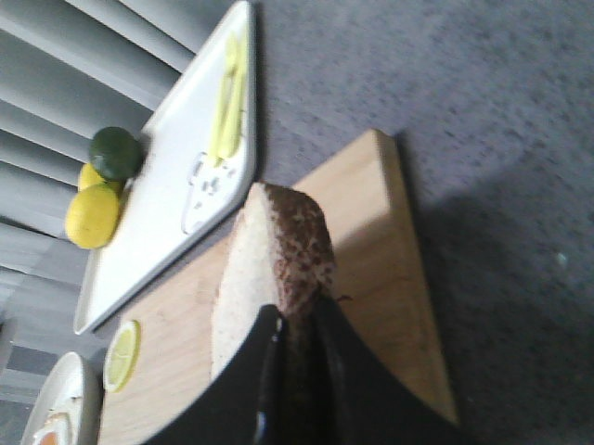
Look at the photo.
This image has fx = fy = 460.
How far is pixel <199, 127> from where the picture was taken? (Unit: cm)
Estimated at 49.8 centimetres.
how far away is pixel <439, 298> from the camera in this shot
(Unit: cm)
Looks like 18.7 centimetres.
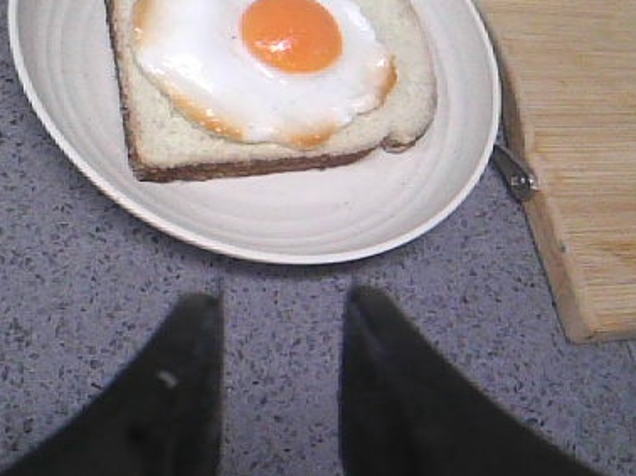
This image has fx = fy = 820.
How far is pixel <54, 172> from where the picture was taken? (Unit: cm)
Estimated at 29.2 centimetres.
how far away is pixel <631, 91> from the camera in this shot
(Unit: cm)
Looks like 38.7 centimetres.
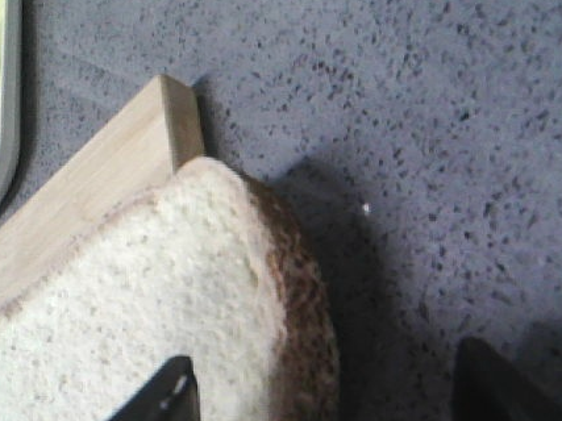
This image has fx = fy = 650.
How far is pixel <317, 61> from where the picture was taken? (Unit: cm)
Estimated at 20.9 centimetres.
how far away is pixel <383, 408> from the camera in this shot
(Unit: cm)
Looks like 15.1 centimetres.
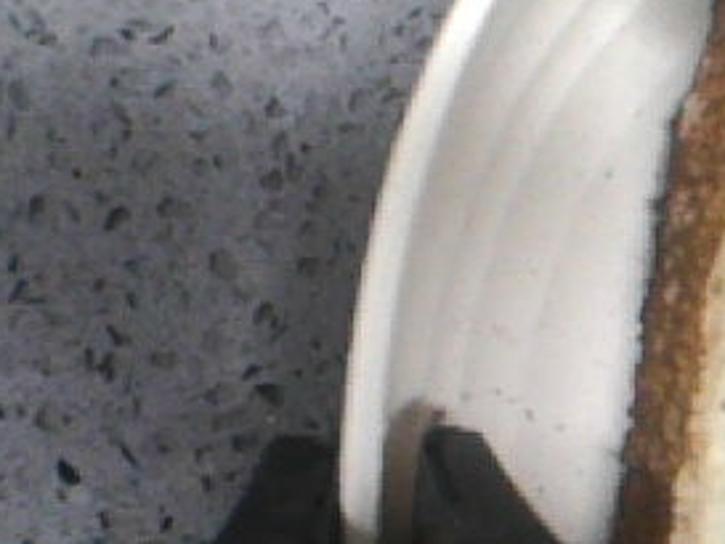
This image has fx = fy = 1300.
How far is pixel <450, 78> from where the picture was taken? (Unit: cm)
Estimated at 11.2 centimetres.
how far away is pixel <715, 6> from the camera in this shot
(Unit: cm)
Looks like 14.2 centimetres.
